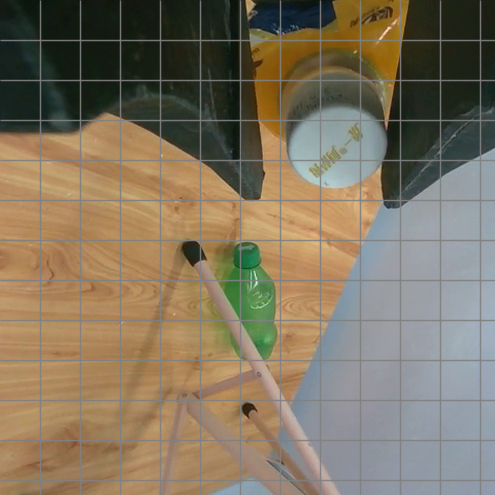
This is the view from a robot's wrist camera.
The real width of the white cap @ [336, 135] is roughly 2.8 cm.
